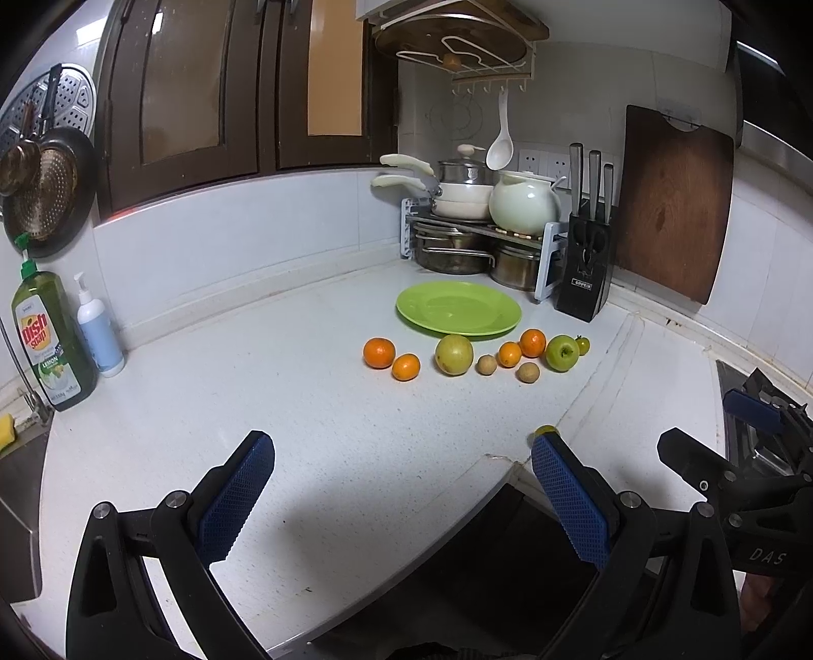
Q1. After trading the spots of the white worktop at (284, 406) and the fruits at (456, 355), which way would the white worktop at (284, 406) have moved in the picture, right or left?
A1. right

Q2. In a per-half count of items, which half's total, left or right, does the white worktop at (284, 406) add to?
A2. left

